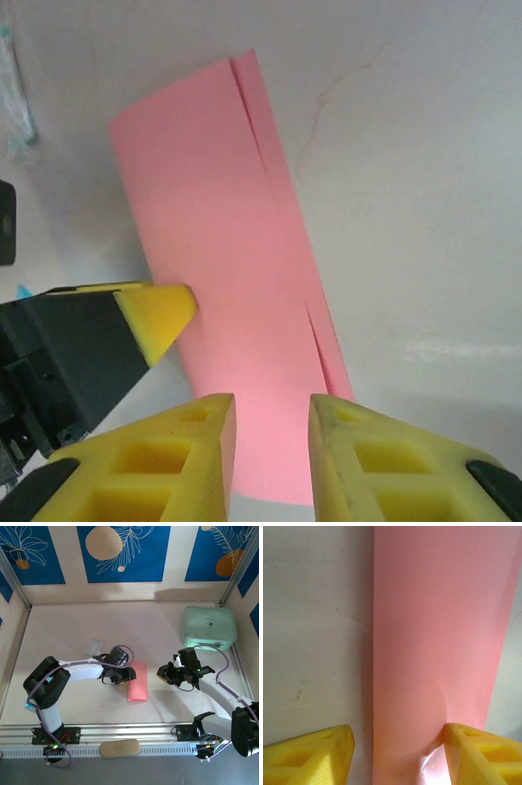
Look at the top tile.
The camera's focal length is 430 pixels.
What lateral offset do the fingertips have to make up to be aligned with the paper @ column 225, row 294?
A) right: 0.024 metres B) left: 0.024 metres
B

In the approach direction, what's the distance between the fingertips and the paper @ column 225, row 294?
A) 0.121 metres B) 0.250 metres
A

